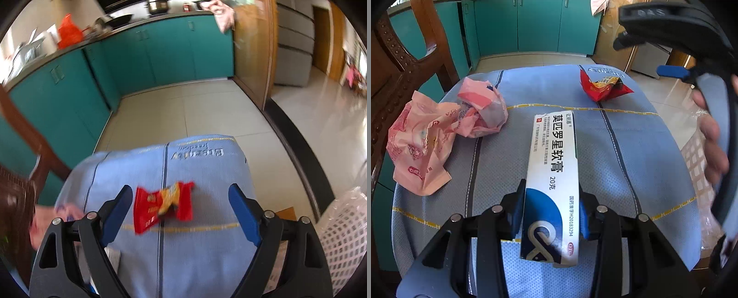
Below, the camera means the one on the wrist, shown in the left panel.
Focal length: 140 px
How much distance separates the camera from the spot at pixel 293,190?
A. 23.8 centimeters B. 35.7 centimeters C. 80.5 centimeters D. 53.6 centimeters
D
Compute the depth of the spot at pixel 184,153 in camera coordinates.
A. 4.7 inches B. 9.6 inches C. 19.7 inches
B
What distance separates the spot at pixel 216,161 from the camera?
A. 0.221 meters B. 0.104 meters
A
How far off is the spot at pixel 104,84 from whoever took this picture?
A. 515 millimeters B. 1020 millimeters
B
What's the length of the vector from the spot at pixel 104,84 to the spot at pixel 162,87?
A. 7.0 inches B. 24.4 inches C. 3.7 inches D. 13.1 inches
B
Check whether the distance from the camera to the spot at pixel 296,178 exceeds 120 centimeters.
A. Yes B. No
B
